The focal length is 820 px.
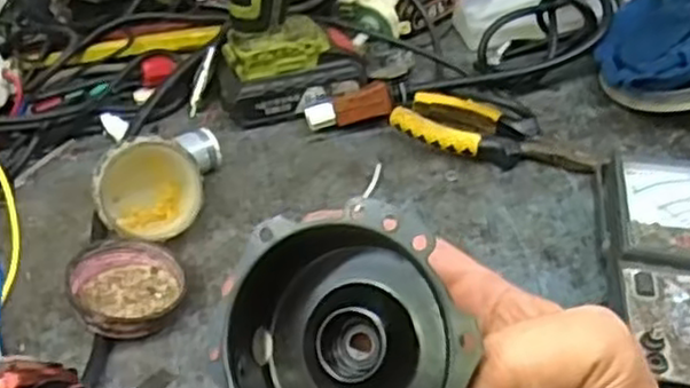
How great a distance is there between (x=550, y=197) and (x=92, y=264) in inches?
11.26

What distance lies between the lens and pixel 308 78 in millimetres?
584

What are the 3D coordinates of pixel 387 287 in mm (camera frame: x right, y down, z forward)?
(16, 35, 304)

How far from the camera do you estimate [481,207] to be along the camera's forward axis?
0.522 meters

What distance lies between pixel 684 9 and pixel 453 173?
215mm

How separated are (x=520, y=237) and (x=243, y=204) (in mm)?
177

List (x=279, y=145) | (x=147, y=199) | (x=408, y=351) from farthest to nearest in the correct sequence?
(x=279, y=145)
(x=147, y=199)
(x=408, y=351)

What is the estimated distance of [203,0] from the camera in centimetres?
67.6

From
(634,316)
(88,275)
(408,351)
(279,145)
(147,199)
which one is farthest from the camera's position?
(279,145)

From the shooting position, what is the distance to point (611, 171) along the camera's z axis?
0.488 meters

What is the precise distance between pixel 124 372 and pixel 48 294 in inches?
3.17

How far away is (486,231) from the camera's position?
0.506 m

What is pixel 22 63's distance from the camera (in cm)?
61.9

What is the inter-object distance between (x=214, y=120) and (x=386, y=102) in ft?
0.413

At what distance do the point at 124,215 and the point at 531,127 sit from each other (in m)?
0.277

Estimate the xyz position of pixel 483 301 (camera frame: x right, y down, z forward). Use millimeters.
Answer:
(53, 41, 313)

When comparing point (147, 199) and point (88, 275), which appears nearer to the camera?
point (88, 275)

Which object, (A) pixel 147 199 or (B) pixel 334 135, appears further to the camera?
(B) pixel 334 135

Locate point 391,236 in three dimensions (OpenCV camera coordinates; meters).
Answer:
(0.016, 0.014, 0.277)

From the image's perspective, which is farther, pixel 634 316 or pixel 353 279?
pixel 634 316

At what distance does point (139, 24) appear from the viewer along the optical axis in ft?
2.114

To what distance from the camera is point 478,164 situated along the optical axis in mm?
551

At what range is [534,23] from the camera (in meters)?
0.651
